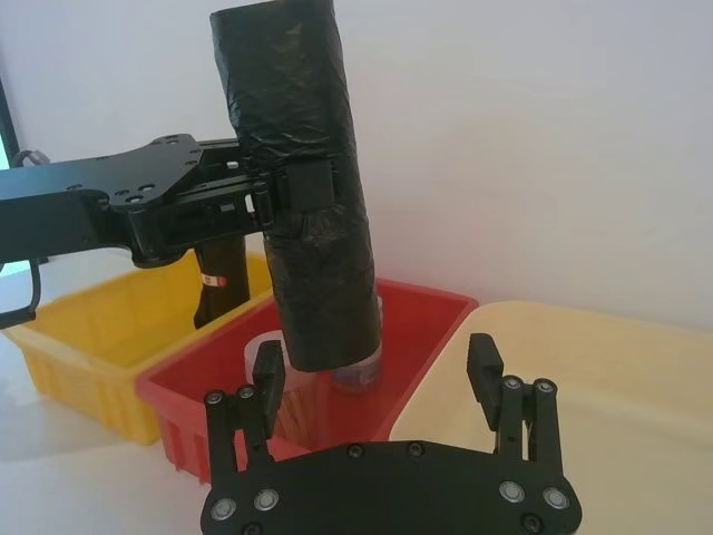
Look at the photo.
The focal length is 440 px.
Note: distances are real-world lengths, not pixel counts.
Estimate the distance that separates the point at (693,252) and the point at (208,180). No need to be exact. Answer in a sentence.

The direct distance between the point at (693,252) and the point at (208,180) works out to 0.36 m.

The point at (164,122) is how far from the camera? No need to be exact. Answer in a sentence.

Looking through the camera, the point at (164,122) is about 0.57 m away.

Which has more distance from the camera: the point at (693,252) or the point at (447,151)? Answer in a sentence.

Given the point at (447,151) and the point at (693,252), the farther one from the lens is the point at (447,151).

